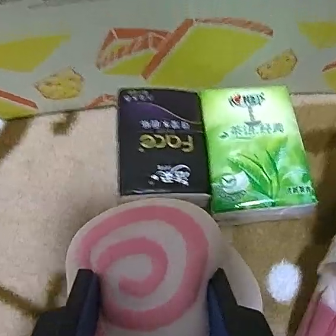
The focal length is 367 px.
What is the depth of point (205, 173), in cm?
18.0
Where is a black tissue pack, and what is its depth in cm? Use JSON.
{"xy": [162, 143], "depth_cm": 18.3}
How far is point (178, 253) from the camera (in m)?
0.11
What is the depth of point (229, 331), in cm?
8.2
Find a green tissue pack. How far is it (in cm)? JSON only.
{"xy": [254, 155], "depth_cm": 17.7}
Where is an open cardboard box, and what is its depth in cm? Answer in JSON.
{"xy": [168, 30], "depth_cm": 16.8}
